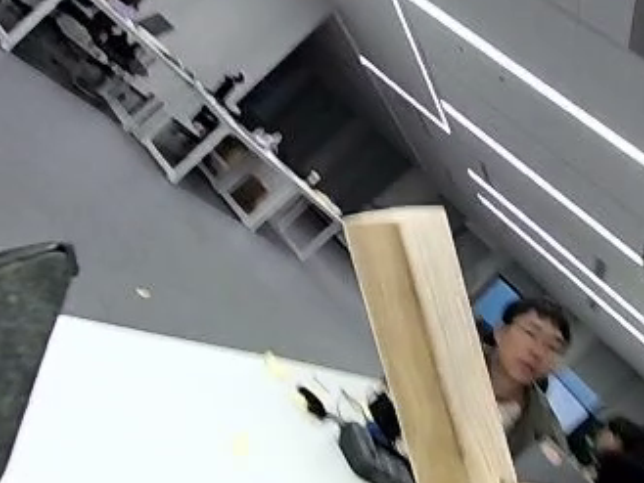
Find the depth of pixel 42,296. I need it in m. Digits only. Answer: 0.093
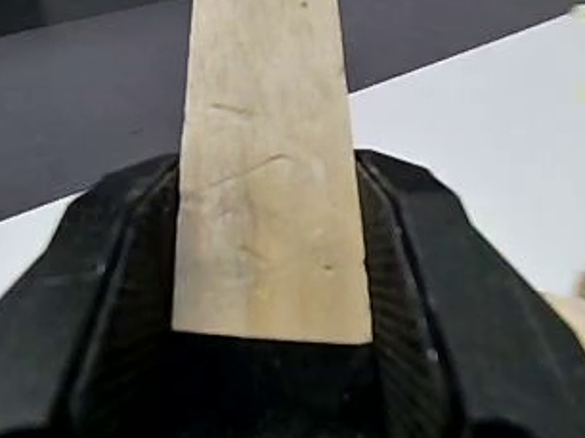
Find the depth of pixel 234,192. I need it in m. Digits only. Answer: 0.091
